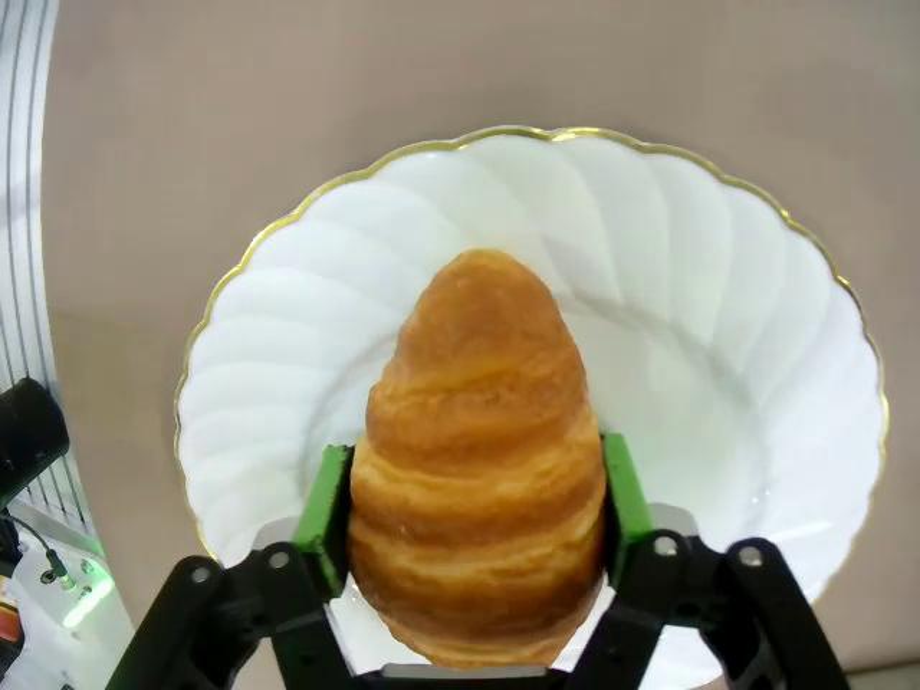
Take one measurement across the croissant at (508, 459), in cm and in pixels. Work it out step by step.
Real span ≈ 5.7 cm
Endpoints: (353, 455), (603, 463)
Apparent span = sqrt((603 - 353)^2 + (463 - 455)^2) = 250 px
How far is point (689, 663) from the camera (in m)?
0.158
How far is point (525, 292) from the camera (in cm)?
10.0
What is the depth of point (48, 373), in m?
0.345
